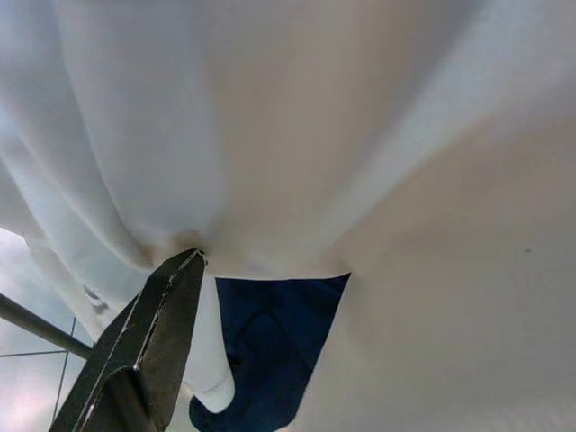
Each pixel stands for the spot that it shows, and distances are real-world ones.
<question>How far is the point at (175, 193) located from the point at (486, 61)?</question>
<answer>Approximately 72 millimetres.</answer>
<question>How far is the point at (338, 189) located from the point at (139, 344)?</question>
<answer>Approximately 52 millimetres.</answer>
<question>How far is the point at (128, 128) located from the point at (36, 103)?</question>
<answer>Approximately 17 millimetres.</answer>
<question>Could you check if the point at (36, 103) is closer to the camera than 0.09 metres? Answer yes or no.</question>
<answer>Yes.</answer>
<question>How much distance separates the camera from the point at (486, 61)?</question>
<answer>Approximately 69 millimetres.</answer>
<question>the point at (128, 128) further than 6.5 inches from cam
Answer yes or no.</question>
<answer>No.</answer>
